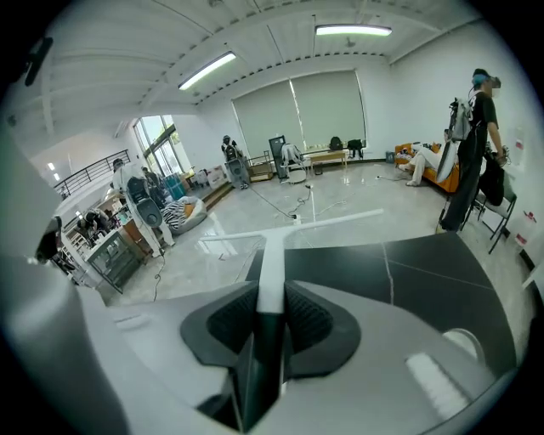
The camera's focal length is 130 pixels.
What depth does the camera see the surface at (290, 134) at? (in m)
Around 3.402 meters.
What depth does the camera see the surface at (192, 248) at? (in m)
Around 1.785 meters.
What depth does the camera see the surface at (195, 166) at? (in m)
Around 4.493 meters.
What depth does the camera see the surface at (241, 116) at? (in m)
Around 3.314 meters.
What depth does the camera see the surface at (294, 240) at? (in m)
Around 1.402 meters.
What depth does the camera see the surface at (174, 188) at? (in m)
Around 4.072 meters.
